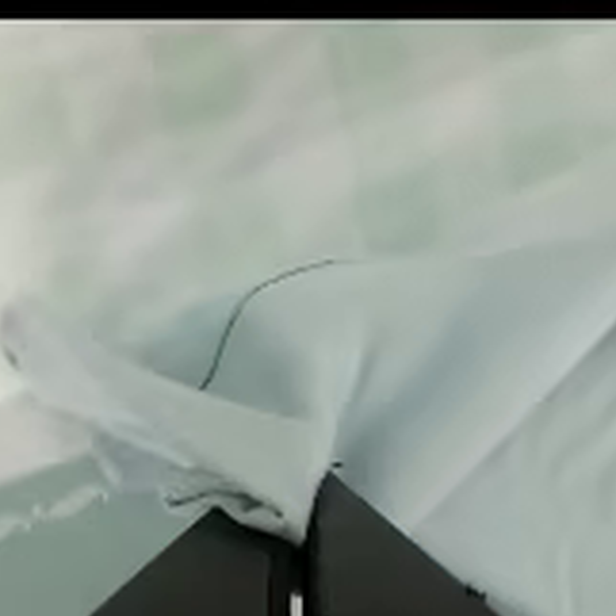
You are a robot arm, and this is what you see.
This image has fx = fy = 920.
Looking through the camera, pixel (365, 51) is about 416 mm away.
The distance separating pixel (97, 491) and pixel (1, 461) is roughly 43 mm.
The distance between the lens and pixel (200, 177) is 398 mm.
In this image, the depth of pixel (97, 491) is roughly 398 mm.
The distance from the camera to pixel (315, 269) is 428 mm.
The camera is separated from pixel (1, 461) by 383 mm.
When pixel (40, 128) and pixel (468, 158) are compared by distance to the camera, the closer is pixel (40, 128).
